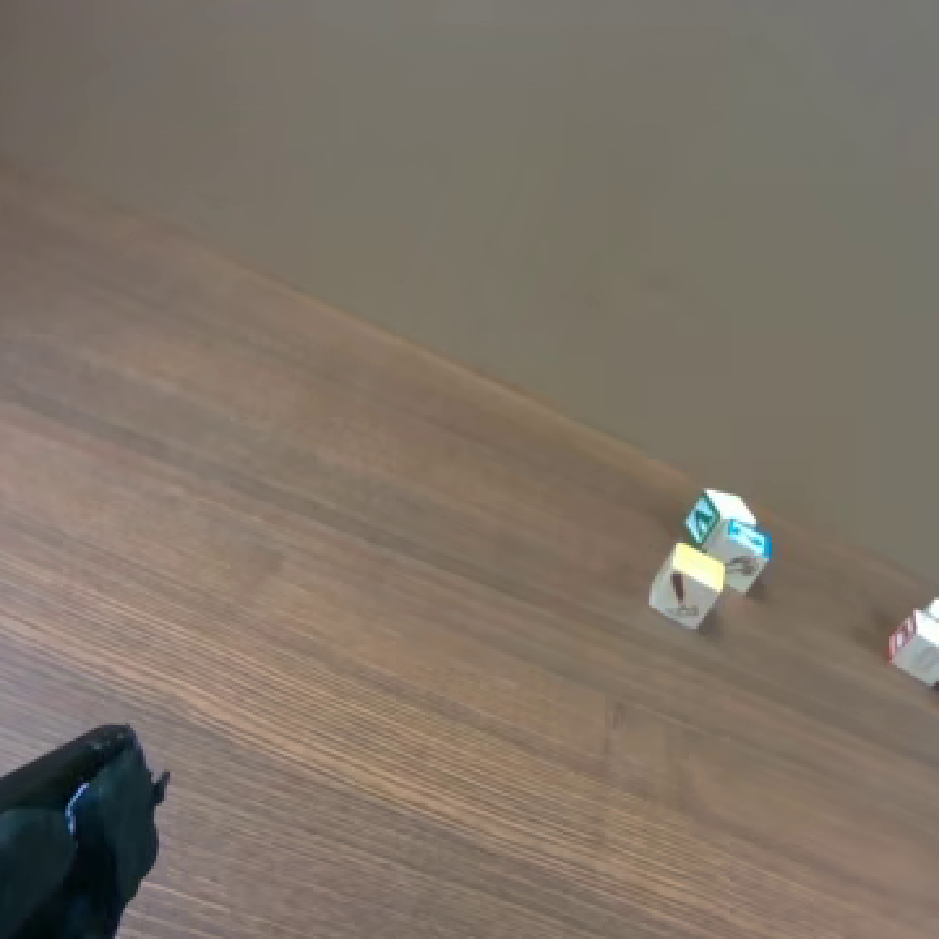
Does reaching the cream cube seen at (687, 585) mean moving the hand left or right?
right
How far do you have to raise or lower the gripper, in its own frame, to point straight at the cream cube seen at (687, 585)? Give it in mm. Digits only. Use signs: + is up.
-187
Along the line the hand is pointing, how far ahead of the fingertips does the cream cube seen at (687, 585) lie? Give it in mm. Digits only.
318
